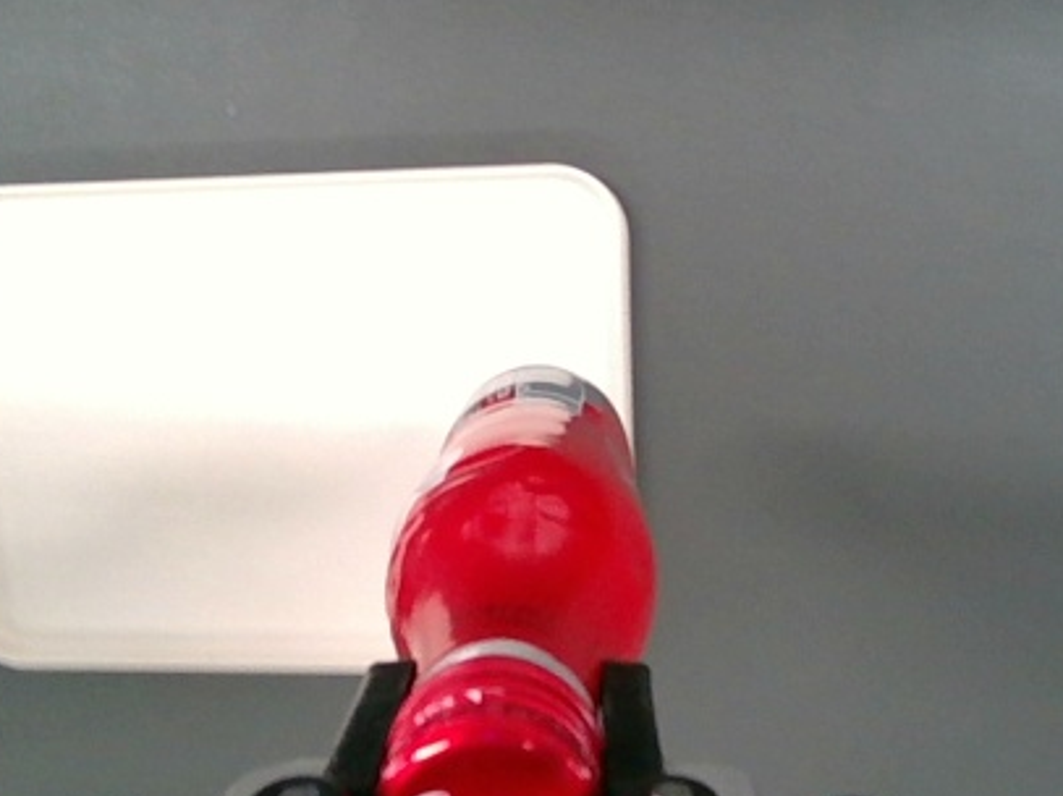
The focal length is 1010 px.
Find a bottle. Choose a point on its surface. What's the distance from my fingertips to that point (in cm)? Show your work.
Where the fingertips would meet: pixel (495, 720), depth ≈ 15.5 cm
Bottle: pixel (522, 587), depth ≈ 16.6 cm
Forward = object depth - fingertip depth = 16.6 - 15.5 = 1.1 cm
Right of the fingertips ≈ 0.4 cm
Down from the fingertips ≈ -1.8 cm
Straight-line distance = √(forward² + right² + down²) = √(1.1² + 0.4² + (-1.8)²) = 2.1 cm
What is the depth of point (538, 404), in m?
0.24
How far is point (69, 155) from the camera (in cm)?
52.5
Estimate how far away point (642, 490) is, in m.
0.53
